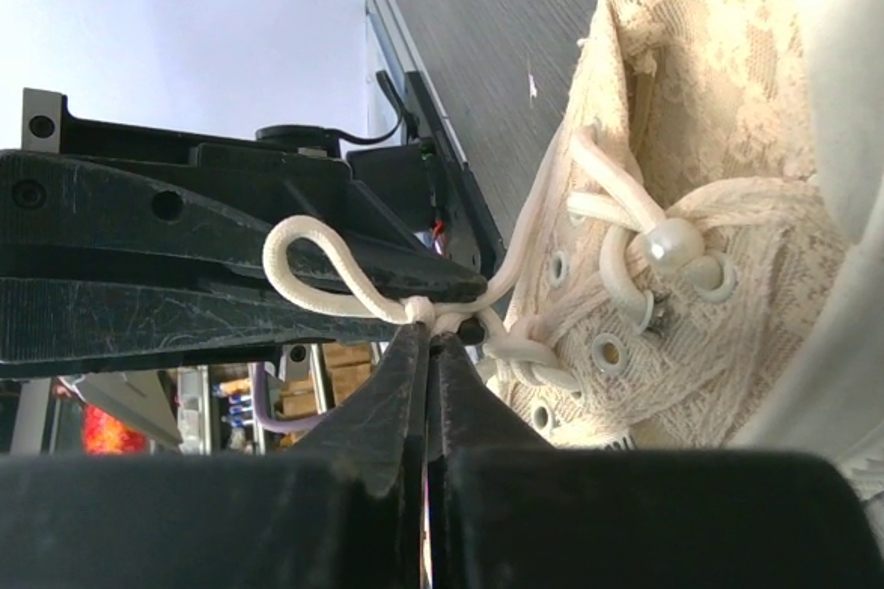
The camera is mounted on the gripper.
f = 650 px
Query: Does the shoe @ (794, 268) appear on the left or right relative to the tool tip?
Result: Right, as far as I can tell.
